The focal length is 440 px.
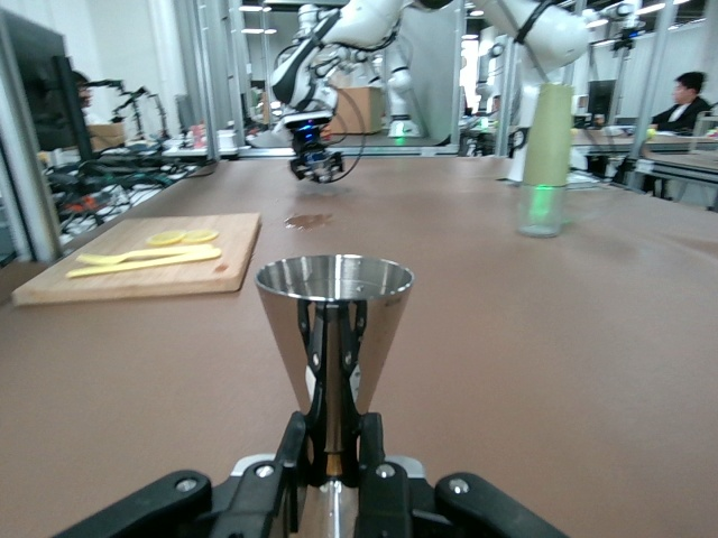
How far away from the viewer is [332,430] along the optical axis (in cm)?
12.6

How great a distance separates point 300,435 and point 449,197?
3.090 feet

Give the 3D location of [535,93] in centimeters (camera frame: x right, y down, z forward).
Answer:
(44.0, -45.9, 109.9)

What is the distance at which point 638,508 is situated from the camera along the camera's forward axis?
0.754 ft

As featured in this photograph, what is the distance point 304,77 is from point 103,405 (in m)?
0.887

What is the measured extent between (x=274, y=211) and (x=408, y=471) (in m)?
0.817

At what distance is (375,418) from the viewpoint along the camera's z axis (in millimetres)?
154

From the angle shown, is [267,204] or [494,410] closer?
[494,410]

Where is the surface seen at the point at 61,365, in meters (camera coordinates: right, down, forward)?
(-0.254, 0.078, 0.362)

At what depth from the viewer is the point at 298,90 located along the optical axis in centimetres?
100.2

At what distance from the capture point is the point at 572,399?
31.6 cm

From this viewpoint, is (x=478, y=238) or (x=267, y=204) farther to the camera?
(x=267, y=204)

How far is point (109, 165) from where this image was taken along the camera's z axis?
4.502 feet

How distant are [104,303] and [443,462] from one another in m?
0.409

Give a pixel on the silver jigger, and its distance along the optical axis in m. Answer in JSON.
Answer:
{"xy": [334, 324], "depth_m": 0.110}

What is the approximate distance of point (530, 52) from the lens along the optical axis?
1051 mm

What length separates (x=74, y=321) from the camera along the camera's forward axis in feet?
1.444

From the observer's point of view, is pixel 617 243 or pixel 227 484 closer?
pixel 227 484
